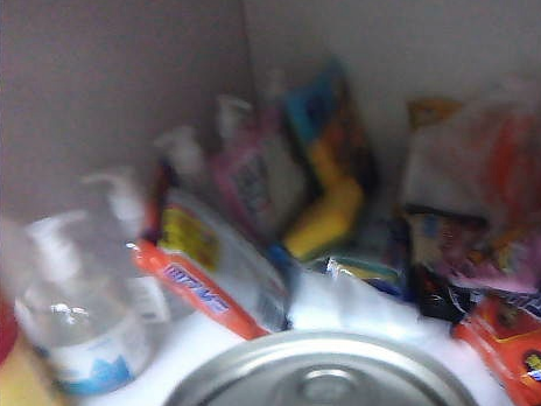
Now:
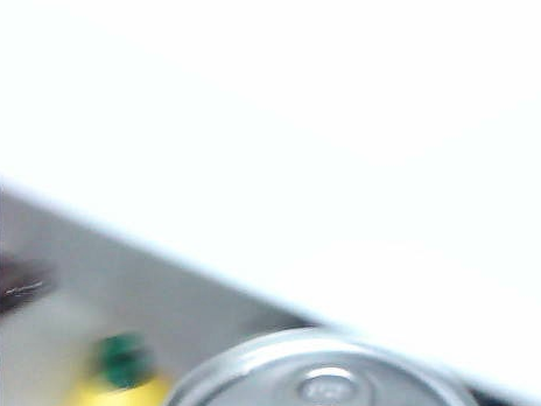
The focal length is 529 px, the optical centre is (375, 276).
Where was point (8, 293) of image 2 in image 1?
out of view
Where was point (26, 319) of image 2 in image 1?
out of view
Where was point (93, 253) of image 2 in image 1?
out of view
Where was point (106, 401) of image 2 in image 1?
out of view
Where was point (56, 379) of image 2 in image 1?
out of view
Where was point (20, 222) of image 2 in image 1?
out of view
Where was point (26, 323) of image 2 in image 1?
out of view
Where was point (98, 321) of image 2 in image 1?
out of view
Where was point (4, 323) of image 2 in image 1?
out of view
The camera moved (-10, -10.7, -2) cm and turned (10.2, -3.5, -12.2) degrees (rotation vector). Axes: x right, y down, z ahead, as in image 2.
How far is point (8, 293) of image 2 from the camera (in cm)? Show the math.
Same point in image 1: out of view, so can't triangulate
Estimated depth ≈ 25.8 cm
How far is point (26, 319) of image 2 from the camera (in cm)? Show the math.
Same point in image 1: out of view, so can't triangulate
Estimated depth ≈ 28.5 cm
